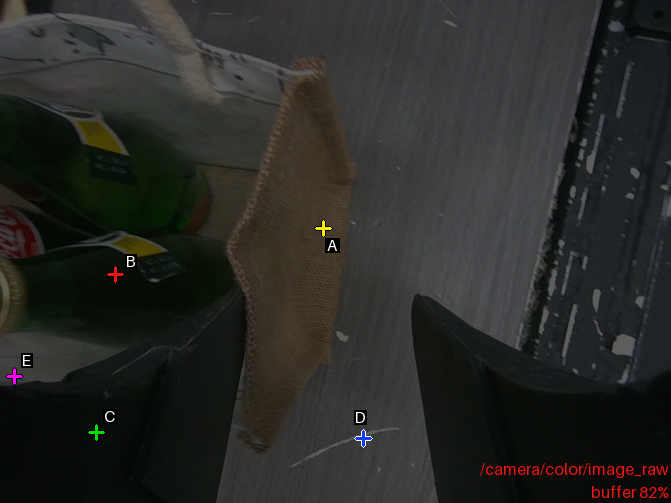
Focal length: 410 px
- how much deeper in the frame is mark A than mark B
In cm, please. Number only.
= 9.9
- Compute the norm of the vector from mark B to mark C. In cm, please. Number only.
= 12.7
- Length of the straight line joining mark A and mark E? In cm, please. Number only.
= 17.3
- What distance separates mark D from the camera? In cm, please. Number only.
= 27.9
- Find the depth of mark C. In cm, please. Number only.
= 5.6
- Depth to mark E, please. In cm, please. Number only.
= 17.3
